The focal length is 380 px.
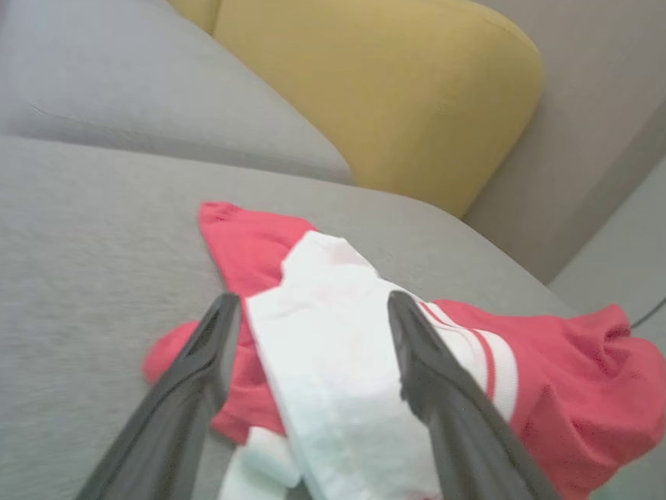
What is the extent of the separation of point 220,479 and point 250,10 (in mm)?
1383

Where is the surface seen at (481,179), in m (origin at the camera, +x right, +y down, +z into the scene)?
(0.328, -0.154, 0.860)

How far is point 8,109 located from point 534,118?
2.989 feet

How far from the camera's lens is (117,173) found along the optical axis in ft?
0.955

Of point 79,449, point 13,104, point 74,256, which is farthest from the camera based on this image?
point 13,104

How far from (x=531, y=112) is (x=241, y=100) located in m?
0.580

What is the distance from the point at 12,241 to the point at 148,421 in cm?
19.1

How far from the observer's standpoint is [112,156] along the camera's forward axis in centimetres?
31.0

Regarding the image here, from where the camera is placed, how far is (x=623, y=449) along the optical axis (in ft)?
0.497

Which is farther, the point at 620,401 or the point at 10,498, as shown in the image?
the point at 620,401

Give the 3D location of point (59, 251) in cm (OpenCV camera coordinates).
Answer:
(-15.1, 0.0, 19.8)

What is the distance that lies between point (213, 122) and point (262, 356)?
1.670 ft

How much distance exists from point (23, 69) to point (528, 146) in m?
0.908

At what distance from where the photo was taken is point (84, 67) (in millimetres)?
533

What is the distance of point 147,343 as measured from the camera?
0.176 metres

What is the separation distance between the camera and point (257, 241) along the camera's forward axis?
0.258 meters

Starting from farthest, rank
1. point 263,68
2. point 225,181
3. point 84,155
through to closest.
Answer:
1. point 263,68
2. point 225,181
3. point 84,155

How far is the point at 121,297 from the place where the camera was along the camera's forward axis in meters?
0.191

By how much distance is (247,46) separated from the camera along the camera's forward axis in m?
1.202

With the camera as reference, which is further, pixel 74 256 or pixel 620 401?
pixel 74 256

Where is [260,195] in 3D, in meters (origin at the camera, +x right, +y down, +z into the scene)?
(-0.071, -0.053, 0.370)

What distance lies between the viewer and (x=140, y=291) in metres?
0.200

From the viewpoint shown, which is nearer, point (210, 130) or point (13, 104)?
point (13, 104)
